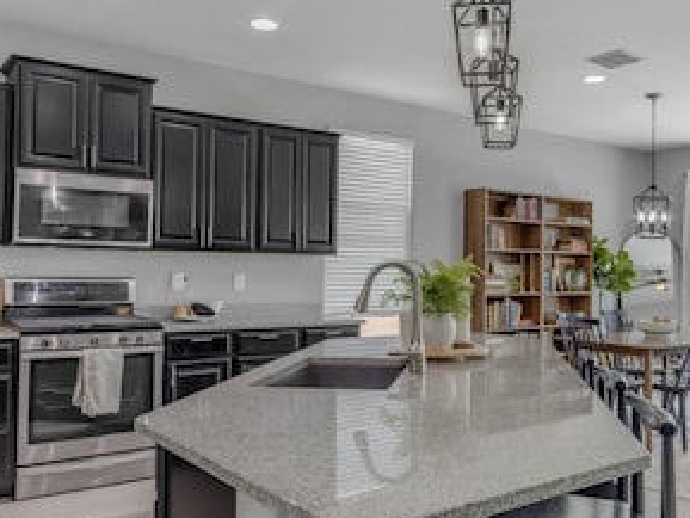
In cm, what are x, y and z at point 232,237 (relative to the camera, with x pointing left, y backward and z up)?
(75, -496, 15)

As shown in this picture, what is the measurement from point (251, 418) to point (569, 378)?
1177 millimetres

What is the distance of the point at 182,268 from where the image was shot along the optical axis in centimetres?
506

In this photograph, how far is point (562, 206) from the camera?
275 inches

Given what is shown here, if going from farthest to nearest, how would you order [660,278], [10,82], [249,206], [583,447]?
[660,278] > [249,206] > [10,82] > [583,447]

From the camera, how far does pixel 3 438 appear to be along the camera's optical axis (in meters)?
3.97

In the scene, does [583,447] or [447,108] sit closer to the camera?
[583,447]

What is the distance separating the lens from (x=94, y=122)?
4375mm

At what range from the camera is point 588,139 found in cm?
753

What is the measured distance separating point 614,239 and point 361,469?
7269mm

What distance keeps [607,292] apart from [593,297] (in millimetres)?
247

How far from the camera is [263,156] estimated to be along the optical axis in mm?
5070

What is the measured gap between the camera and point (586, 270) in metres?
7.11

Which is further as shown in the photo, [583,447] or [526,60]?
[526,60]

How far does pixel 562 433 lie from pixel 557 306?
5.63 metres

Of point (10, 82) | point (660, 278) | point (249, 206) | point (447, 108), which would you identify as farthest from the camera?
point (660, 278)

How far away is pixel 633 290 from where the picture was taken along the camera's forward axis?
25.0 feet

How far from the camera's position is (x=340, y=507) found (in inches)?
42.9

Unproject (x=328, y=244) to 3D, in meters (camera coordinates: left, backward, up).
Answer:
(0.11, -5.36, 0.11)

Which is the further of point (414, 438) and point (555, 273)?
point (555, 273)

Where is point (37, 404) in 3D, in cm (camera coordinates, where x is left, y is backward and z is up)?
(164, -402, -79)

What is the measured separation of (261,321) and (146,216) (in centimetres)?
105

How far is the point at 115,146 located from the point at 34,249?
2.63 feet
